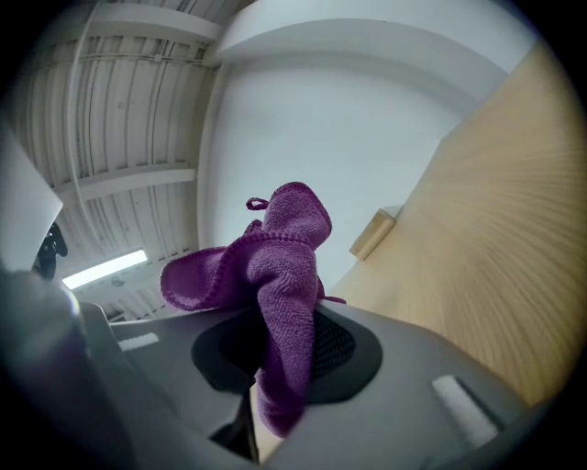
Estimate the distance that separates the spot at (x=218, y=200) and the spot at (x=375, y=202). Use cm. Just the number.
144.6
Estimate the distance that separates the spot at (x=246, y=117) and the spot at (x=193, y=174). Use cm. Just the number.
95.1
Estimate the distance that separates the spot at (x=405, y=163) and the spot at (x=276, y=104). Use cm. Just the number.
82.1
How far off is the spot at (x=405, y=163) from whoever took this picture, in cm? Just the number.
45.9
